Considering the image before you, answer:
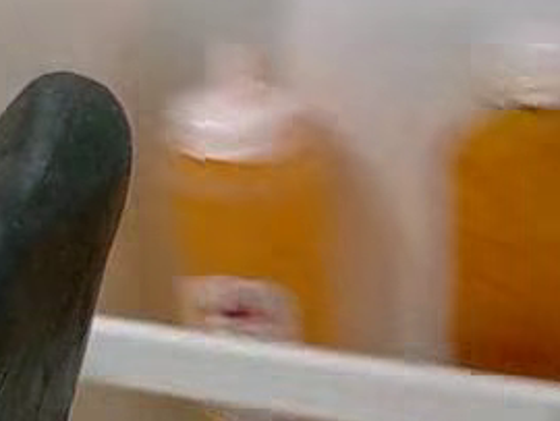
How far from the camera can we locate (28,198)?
75mm

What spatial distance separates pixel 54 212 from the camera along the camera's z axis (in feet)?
0.255

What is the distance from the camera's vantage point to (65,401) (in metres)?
0.088

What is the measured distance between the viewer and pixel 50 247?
7.6cm

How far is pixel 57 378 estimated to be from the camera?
8.2 cm

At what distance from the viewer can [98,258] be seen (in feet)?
0.299
